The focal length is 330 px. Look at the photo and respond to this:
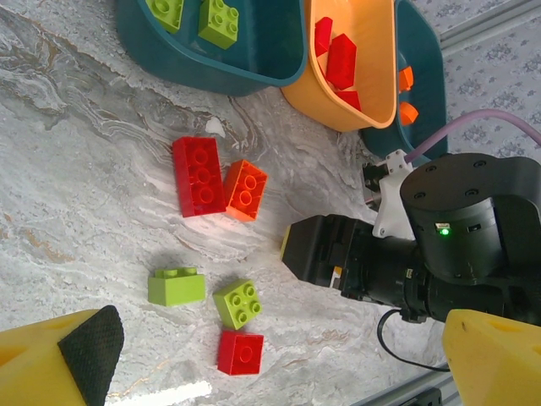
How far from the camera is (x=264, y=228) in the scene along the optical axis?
0.337m

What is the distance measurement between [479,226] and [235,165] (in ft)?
0.660

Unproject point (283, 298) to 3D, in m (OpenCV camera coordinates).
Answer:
(0.009, 0.098, 0.344)

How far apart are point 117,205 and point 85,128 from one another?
0.060m

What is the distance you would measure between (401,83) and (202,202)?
0.427 metres

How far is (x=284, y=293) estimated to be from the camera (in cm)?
34.4

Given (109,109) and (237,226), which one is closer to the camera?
(109,109)

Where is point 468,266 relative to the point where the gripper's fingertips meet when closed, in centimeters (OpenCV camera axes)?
(11.0, 0.1, 9.6)

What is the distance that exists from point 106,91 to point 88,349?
223 mm

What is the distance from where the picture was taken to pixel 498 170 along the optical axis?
6.98 inches

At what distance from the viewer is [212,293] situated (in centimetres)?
28.8

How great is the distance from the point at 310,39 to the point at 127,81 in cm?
17.3

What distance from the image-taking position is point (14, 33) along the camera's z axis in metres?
0.214

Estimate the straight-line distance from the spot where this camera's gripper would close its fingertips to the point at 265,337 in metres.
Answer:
0.249

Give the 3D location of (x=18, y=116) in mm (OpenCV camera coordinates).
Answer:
(-164, -56, 210)

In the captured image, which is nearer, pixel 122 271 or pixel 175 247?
pixel 122 271

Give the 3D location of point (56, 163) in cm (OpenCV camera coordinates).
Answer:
(-14.7, -2.7, 22.1)

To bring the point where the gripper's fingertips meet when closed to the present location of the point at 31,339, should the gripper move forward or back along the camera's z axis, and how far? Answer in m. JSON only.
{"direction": "back", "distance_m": 0.021}

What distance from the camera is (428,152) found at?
53.9 cm

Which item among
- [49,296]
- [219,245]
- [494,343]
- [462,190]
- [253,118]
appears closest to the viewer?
[494,343]

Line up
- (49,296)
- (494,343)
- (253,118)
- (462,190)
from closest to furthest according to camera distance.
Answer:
(494,343), (462,190), (49,296), (253,118)

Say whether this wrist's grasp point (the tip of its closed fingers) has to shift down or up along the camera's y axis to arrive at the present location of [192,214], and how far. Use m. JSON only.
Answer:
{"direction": "up", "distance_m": 0.026}

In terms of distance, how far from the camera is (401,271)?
25.2 cm

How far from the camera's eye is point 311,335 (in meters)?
0.364

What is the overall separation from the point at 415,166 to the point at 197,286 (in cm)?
37.3

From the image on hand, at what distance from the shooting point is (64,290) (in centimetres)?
21.6

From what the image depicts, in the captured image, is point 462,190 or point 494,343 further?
point 462,190
